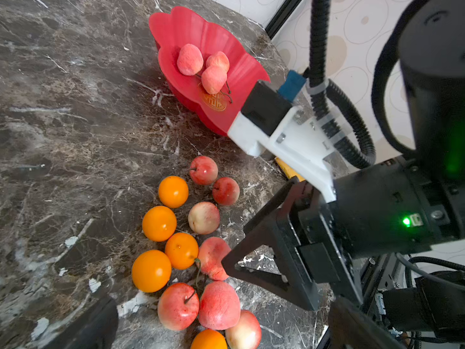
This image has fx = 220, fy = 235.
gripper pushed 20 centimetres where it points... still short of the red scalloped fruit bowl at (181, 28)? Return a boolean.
true
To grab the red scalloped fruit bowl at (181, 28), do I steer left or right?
left
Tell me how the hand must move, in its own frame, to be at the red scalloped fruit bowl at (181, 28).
left by 6.7 centimetres, up by 14.5 centimetres, forward by 36.7 centimetres
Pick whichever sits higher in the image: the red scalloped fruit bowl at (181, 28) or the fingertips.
the red scalloped fruit bowl at (181, 28)
